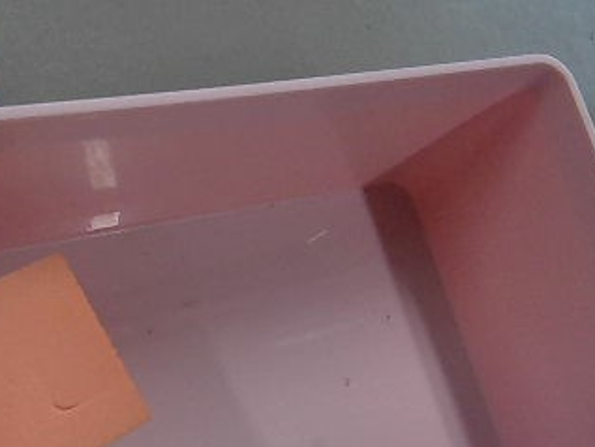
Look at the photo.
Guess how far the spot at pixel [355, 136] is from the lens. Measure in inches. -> about 13.7 in
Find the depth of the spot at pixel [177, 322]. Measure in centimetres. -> about 34.6 cm
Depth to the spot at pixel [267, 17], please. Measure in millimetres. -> about 425 mm
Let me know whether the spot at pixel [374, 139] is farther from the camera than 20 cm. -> yes
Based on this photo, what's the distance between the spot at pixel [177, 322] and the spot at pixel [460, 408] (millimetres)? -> about 140 mm
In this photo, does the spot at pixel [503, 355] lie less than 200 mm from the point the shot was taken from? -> no
